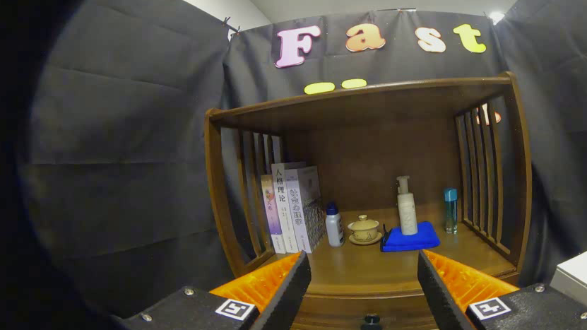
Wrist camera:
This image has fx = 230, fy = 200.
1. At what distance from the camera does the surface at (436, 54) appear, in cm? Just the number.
92.2
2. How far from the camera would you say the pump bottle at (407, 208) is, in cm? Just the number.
52.2
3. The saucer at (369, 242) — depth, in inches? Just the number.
20.9
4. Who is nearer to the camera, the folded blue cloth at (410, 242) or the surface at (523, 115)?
surface at (523, 115)
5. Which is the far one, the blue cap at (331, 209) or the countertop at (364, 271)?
blue cap
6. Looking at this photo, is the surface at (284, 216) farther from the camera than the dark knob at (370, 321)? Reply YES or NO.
YES
